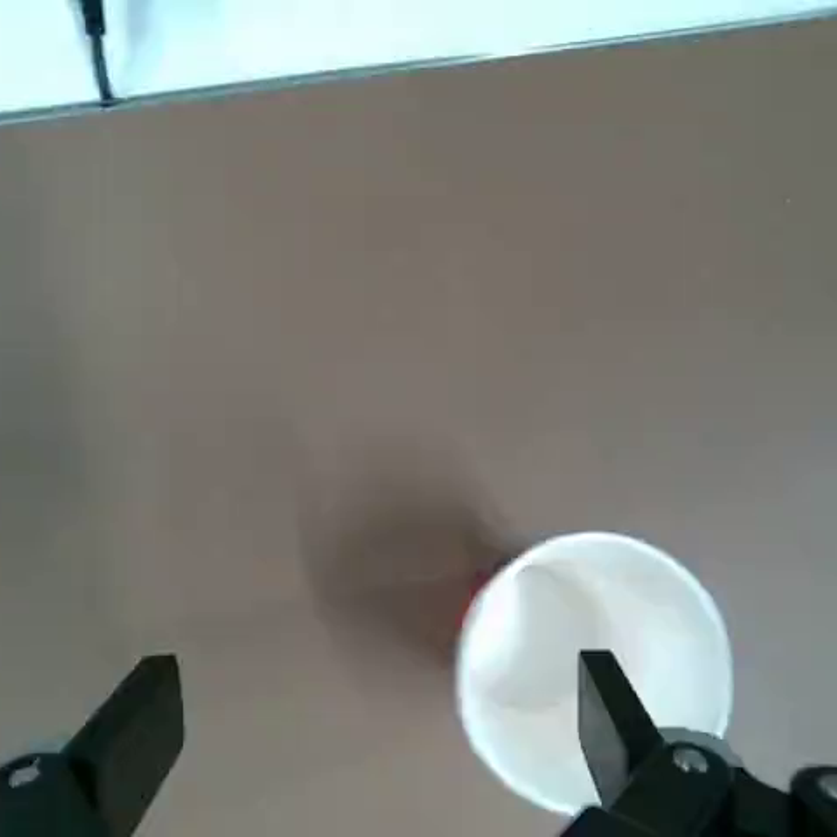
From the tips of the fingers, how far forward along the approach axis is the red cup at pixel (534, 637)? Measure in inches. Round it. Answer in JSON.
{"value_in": 4}
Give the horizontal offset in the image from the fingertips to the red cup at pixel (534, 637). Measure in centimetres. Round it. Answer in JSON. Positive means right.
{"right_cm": 5}
